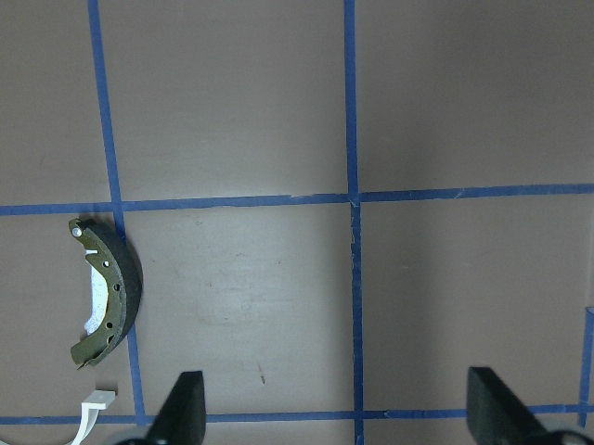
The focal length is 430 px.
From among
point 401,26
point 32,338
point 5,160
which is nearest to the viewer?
point 401,26

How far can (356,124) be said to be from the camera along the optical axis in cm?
41.4

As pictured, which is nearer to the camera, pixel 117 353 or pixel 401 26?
pixel 401 26

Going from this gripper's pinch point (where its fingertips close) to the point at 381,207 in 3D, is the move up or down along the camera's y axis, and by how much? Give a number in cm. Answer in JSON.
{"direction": "up", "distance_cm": 7.4}

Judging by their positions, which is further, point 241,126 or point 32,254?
point 32,254

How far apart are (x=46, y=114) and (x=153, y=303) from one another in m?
0.215

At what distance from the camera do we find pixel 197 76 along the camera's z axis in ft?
1.344

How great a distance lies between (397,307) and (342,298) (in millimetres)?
57

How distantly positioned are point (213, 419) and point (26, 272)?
25.3cm

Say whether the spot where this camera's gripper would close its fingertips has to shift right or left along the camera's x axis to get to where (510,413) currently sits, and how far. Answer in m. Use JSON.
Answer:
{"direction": "right", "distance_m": 0.044}

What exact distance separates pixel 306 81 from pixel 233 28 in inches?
3.28

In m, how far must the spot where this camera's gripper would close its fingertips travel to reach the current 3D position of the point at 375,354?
0.312

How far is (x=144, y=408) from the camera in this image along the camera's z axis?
47.2 centimetres

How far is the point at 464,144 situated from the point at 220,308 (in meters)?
0.295

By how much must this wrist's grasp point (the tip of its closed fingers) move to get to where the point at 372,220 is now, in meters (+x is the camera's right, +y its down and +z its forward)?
(0.061, -0.062, 0.269)

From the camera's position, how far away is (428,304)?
0.443 metres

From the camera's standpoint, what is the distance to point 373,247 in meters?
0.434

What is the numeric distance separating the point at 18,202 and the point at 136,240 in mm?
126

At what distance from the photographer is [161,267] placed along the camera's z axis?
0.444 m

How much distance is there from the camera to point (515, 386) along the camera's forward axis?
0.456 m

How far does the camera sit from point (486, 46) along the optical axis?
1.306 feet

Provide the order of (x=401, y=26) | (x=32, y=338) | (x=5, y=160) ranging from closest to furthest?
(x=401, y=26), (x=5, y=160), (x=32, y=338)

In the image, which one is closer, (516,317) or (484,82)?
(484,82)

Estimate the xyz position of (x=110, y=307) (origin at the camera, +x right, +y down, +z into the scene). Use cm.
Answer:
(-18.9, 8.3, 43.1)

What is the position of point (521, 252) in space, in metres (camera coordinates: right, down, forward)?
(0.222, 0.028, 0.431)

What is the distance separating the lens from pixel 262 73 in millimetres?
408

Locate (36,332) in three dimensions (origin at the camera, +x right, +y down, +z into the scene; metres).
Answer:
(-0.282, 0.116, 0.460)
